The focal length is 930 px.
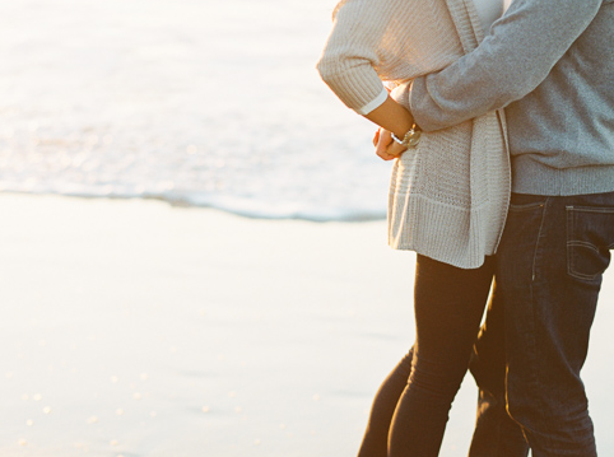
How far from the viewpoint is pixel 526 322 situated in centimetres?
182

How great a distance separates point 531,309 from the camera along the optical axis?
5.92ft

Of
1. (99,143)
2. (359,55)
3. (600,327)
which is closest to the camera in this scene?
(359,55)

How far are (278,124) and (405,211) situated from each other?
496 cm

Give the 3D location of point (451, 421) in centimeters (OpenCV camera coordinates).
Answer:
(44, 59, 283)

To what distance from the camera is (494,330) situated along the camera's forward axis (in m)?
2.04

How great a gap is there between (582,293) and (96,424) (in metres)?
1.55

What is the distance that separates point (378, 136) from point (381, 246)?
245cm

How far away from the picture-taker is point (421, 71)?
1838mm

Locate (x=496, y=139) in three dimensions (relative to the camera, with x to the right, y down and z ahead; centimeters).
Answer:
(37, -17, 181)

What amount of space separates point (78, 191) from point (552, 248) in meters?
3.83

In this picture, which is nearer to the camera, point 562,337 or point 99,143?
point 562,337

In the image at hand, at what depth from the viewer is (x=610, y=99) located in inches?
69.0

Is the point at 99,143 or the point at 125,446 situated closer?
the point at 125,446

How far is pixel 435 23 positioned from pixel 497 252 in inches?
18.3

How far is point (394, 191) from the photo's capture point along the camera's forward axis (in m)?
1.95

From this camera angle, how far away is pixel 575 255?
178 centimetres

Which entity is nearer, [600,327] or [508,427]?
[508,427]

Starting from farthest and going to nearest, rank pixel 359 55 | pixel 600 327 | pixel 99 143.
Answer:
1. pixel 99 143
2. pixel 600 327
3. pixel 359 55

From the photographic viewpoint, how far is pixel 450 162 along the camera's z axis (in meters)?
1.84

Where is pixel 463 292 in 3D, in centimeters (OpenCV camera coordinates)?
(32, 13, 188)

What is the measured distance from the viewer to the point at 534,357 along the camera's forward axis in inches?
72.2

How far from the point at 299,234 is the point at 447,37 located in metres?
2.82
